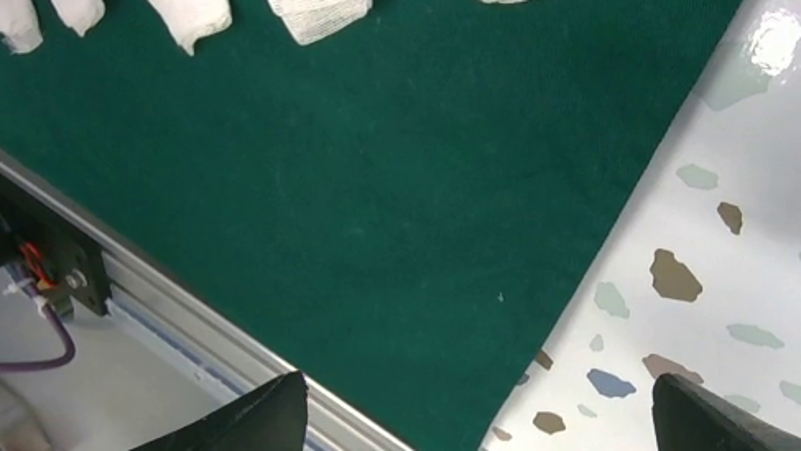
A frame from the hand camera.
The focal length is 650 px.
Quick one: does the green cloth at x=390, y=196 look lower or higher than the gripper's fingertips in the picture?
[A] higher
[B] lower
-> A
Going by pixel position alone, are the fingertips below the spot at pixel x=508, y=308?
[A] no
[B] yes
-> B
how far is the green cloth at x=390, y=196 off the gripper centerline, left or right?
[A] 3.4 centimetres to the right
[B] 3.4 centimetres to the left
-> B
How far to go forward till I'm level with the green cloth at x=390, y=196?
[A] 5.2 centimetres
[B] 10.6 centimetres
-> B
